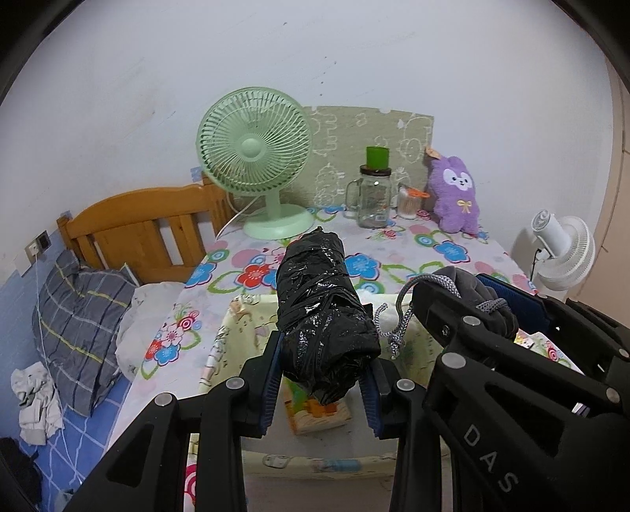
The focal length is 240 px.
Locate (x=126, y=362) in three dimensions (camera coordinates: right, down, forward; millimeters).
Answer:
(-413, 188, 379)

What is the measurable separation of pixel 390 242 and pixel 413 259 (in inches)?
2.95

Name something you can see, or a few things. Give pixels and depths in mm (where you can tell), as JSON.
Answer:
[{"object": "pale yellow fabric box", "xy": [232, 327], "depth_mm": 211}, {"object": "wooden headboard", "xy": [138, 229], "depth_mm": 666}, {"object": "black plastic-wrapped roll", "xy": [321, 307]}]

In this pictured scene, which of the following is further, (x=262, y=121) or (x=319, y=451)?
(x=262, y=121)

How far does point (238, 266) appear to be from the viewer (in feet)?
1.469

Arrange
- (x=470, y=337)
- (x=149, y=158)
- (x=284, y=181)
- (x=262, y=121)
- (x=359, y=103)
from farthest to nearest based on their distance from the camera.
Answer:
(x=149, y=158) > (x=359, y=103) > (x=284, y=181) > (x=262, y=121) > (x=470, y=337)

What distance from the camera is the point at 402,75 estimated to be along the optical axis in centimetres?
43.4

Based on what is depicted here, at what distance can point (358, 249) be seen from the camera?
0.482m

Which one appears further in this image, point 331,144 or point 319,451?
point 331,144

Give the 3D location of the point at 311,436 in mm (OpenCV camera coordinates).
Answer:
(-6, 157, 198)

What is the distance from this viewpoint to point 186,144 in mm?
543

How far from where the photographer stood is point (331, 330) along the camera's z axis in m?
0.093

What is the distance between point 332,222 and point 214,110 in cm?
37.6

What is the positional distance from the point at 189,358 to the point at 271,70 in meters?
0.647

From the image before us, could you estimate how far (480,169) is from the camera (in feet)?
1.856

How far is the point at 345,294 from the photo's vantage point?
0.120 metres

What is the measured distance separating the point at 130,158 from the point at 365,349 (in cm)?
87.4

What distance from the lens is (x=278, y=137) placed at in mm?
365
